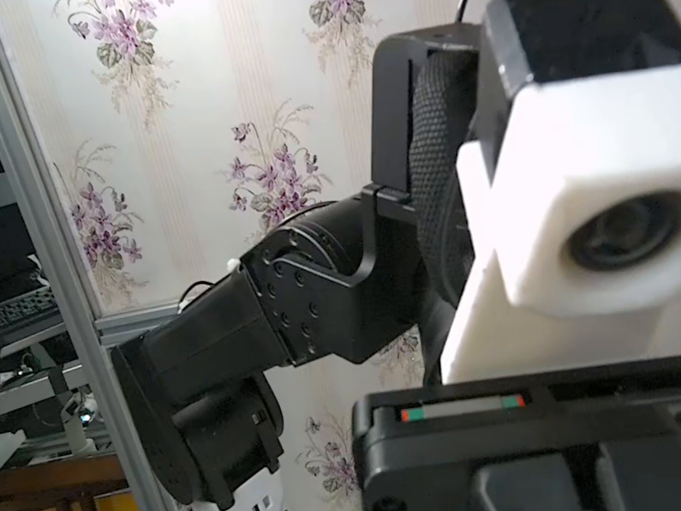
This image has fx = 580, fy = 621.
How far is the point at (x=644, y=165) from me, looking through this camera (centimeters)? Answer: Approximately 7.8 cm.
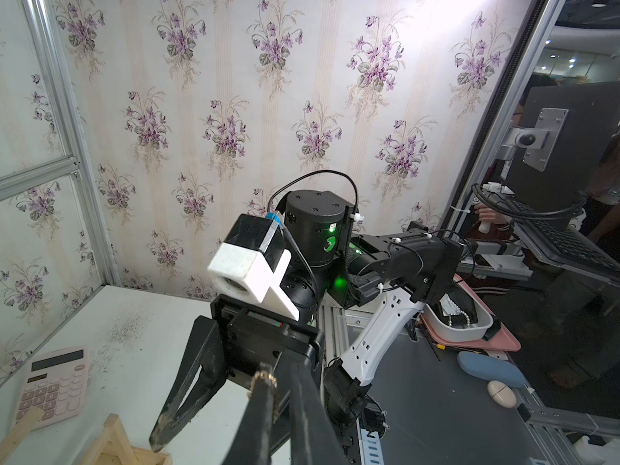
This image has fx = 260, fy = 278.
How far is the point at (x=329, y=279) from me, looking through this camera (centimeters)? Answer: Approximately 28.4 cm.
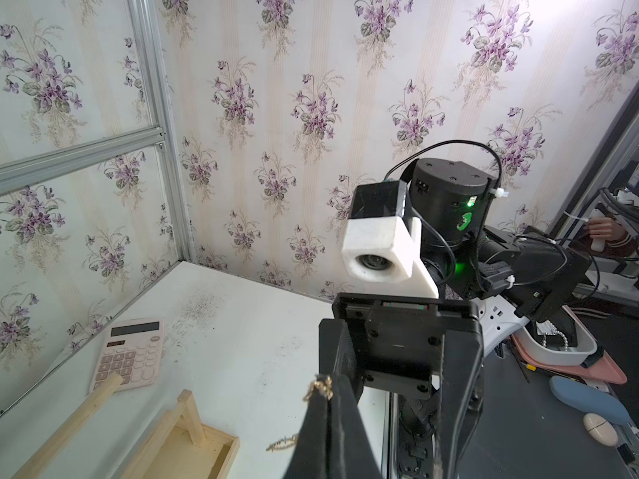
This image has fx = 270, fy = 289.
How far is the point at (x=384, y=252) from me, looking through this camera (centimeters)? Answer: Approximately 13.0 cm.
